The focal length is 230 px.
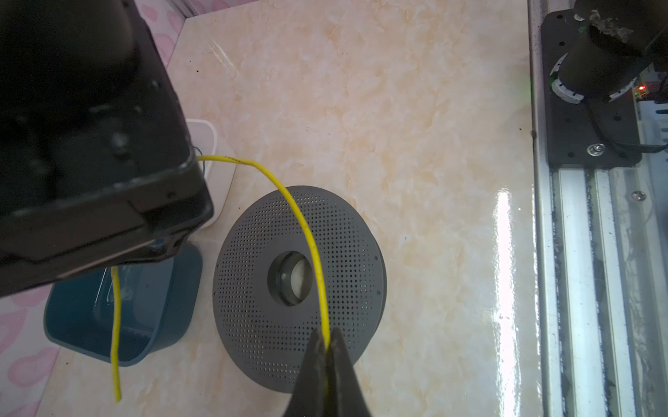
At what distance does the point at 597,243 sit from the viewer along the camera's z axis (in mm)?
233

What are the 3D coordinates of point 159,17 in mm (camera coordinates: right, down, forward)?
(-405, -438, 571)

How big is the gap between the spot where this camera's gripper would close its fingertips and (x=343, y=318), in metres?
0.144

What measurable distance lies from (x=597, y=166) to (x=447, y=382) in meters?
0.262

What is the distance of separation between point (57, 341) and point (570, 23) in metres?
0.796

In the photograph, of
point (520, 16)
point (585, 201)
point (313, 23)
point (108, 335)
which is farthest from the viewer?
point (313, 23)

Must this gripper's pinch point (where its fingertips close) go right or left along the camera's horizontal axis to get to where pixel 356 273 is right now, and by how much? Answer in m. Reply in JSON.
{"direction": "right", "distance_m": 0.032}

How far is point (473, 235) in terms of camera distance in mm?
269

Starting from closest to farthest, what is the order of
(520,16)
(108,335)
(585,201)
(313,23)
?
(585,201) < (520,16) < (108,335) < (313,23)

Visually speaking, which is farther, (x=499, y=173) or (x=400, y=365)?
(x=499, y=173)

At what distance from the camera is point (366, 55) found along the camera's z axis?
0.385m

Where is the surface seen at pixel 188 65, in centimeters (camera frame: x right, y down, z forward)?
(-31.4, -30.6, 53.7)

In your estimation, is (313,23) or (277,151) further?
(313,23)

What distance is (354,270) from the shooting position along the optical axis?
0.767ft

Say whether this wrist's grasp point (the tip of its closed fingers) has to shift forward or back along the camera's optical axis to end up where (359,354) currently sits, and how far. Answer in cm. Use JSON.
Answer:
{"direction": "forward", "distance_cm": 11.8}

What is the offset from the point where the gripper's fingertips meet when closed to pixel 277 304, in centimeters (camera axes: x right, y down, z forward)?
(-5.0, 4.5, 15.5)

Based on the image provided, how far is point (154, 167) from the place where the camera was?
63mm

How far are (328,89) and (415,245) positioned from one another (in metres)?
0.273

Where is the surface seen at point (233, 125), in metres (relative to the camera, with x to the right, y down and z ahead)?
(-0.170, -0.144, 0.437)

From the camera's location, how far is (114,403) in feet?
1.173

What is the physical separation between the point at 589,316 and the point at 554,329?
31mm

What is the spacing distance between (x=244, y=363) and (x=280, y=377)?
4.3 centimetres

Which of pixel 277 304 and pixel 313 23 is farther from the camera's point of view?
pixel 313 23

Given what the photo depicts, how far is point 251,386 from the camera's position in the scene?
11.85 inches

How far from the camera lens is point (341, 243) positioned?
0.244 m

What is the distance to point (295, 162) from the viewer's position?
37.2 cm

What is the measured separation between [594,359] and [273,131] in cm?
46.1
